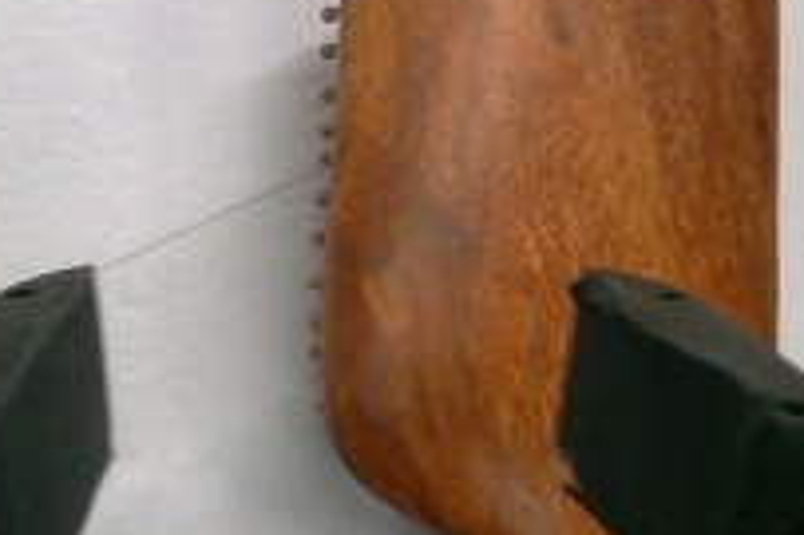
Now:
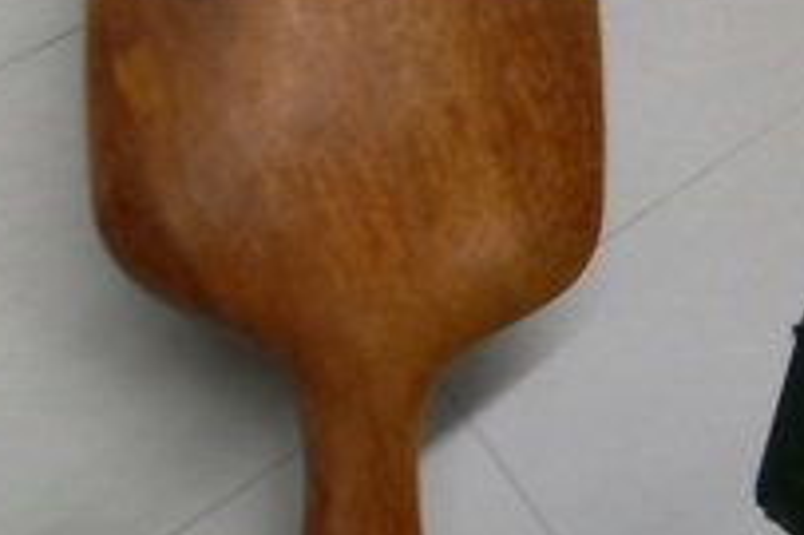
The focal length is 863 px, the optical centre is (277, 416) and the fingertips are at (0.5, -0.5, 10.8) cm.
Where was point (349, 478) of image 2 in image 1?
out of view
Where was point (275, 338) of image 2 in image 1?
out of view
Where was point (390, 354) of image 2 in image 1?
out of view
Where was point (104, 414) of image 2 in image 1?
out of view
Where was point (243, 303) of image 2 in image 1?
[467, 518]
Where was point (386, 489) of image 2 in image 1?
out of view
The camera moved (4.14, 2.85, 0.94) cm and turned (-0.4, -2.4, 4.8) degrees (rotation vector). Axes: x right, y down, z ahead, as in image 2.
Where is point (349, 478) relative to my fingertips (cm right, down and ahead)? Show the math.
Match in image 1: out of view, so can't triangulate
Depth ≈ 10.3 cm
Right of the camera = (x − centre x) × depth / focal length = (349 − 277) × 10.3 / 863 = 0.9 cm
Down from the camera = (y − centre y) × depth / focal length = (478 − 416) × 10.3 / 863 = 0.7 cm
From the fingertips = (right, down, depth) − fingertips = (0.9, 0.7, 10.3) − (0.5, -0.5, 10.8) = (0.4, 1.2, -0.5) cm
Between the fingers? maybe
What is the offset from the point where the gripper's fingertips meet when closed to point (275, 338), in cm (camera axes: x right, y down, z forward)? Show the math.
Match in image 1: out of view, so can't triangulate
Depth ≈ 12.2 cm
Right of the camera = (x − centre x) × depth / focal length = (275 − 277) × 12.2 / 863 = 0.0 cm
Down from the camera = (y − centre y) × depth / focal length = (338 − 416) × 12.2 / 863 = -1.1 cm
From the fingertips = (right, down, depth) − fingertips = (0.0, -1.1, 12.2) − (0.5, -0.5, 10.8) = (-0.5, -0.6, 1.4) cm
Between the fingers? no
